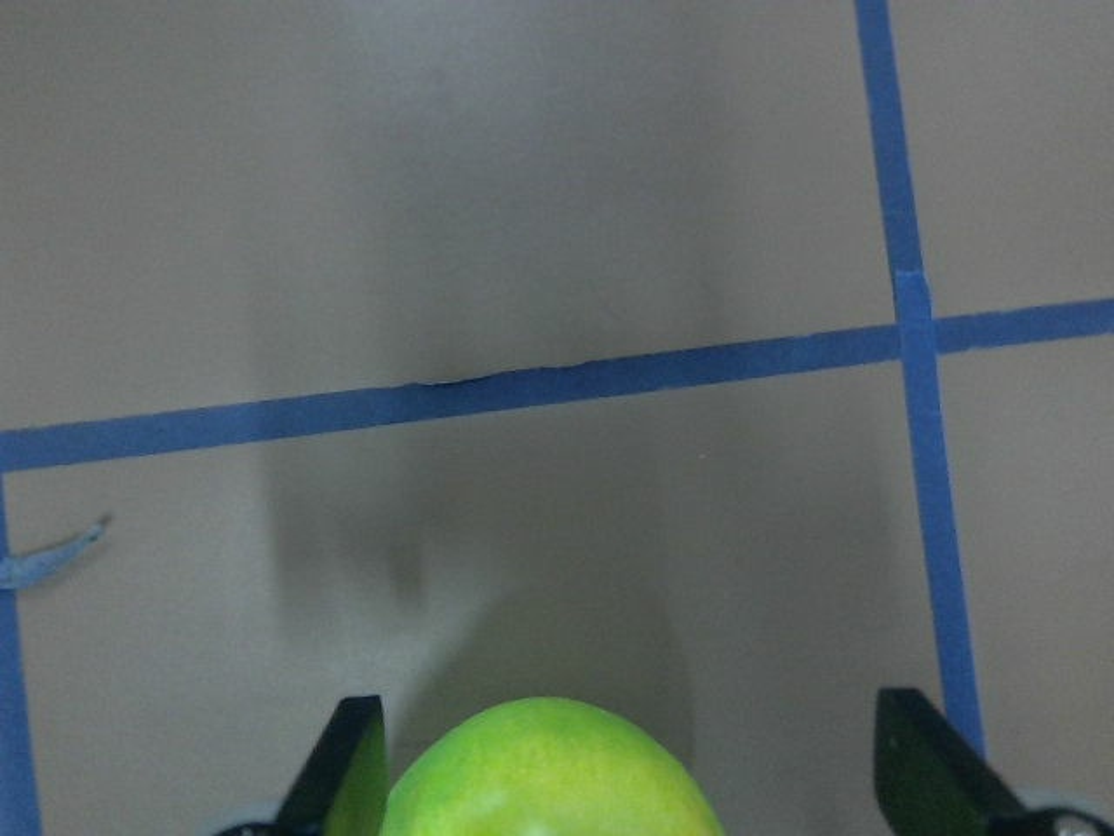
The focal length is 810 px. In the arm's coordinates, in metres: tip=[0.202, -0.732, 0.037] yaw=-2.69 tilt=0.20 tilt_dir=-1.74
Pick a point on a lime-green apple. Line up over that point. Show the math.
Lime-green apple: pixel (540, 765)
Where the gripper would land: (591, 656)
Error right in the picture ~ -0.018 m
Error up in the picture ~ -0.007 m
Picture right, in the arm's axes = (cos(yaw), sin(yaw)) = (cos(-2.69), sin(-2.69)) = (-0.900, -0.436)
Picture up, in the arm's axes = (-sin(yaw), cos(yaw)) = (0.436, -0.900)
Move = error right * picture right + error up * picture up = -0.018 * (-0.900, -0.436) + (-0.007) * (0.436, -0.900) = (0.013, 0.014) m
Target = tip + move = (0.202, -0.732) + (0.013, 0.014) = (0.215, -0.718) m
Distance to move = sqrt(0.013**2 + 0.014**2) = 0.019 m
Already lined up (within 0.02 m)? 0.019 < 0.02, so yes
